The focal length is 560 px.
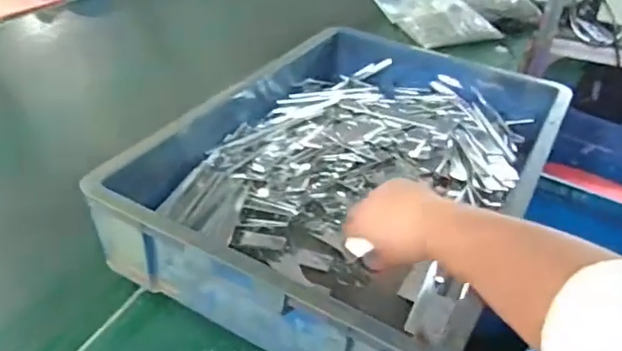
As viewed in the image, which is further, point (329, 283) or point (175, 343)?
point (329, 283)

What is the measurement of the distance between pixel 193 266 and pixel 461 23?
1.020 metres

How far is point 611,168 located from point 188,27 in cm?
137.8

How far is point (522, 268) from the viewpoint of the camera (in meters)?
0.483

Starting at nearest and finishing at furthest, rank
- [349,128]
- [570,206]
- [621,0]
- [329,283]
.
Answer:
[329,283] < [349,128] < [570,206] < [621,0]

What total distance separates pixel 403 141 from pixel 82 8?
111.5 centimetres

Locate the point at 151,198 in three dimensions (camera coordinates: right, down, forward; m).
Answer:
(-0.183, 0.027, 0.639)

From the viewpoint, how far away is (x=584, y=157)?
1.563m

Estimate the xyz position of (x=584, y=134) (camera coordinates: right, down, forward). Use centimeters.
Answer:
(75.4, -11.0, 154.5)

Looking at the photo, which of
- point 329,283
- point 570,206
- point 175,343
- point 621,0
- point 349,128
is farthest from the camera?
point 621,0

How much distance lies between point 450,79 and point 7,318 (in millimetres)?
738

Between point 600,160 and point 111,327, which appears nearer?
point 111,327

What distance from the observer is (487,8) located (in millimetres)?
1463

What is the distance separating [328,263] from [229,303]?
0.161 m

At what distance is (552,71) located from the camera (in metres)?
1.955

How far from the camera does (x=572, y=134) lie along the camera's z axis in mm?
1576

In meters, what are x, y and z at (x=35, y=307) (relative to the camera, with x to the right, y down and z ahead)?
(-0.346, 0.166, 0.692)

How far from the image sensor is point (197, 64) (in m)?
1.980

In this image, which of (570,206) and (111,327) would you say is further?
(570,206)

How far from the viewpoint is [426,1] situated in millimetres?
1439

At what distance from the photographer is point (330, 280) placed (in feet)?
2.209

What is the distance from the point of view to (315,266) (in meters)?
0.692

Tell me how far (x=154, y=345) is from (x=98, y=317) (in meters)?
0.141
